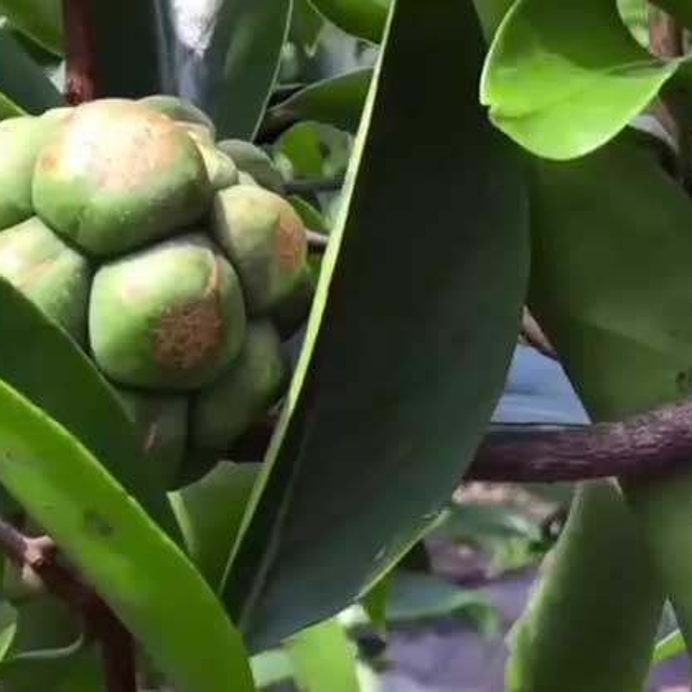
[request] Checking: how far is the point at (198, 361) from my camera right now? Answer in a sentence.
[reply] From the lens, the point at (198, 361) is about 18.2 inches away.
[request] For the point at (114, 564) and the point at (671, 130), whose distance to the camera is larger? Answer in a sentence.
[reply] Checking the point at (114, 564) against the point at (671, 130), the farther from the camera turns out to be the point at (671, 130).
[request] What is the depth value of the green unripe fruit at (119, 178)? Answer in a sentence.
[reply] The green unripe fruit at (119, 178) sits 18.1 inches from the camera.
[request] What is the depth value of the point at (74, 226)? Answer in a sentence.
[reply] The point at (74, 226) is at a depth of 18.1 inches.
